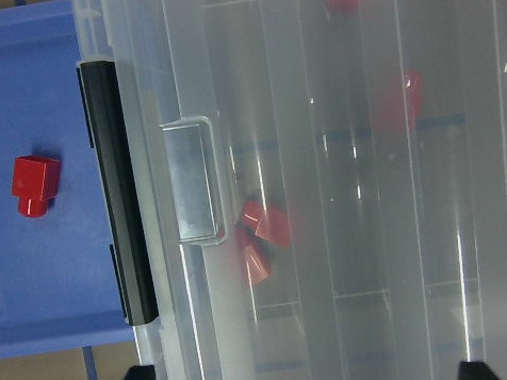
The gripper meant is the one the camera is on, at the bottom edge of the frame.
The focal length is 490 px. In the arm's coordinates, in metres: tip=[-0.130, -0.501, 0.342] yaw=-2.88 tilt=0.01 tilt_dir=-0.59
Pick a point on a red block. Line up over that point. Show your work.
Red block: pixel (33, 184)
Spot straight below the gripper: (283, 218)
Offset right in the image ≈ -0.237 m
Offset up in the image ≈ 0.041 m
Image right, in the arm's axes = (cos(yaw), sin(yaw)) = (cos(-2.88), sin(-2.88)) = (-0.966, -0.259)
Image up, in the arm's axes = (-sin(yaw), cos(yaw)) = (0.259, -0.966)
Move = offset right · image right + offset up · image up = -0.237 · (-0.966, -0.259) + 0.041 · (0.259, -0.966) = (0.240, 0.022) m
Target = tip + move = (-0.130, -0.501) + (0.240, 0.022) = (0.110, -0.479) m
Length of the move = √(0.240² + 0.022²) = 0.241 m
Already lined up (within 0.02 m)? 0.241 ≥ 0.02, so no
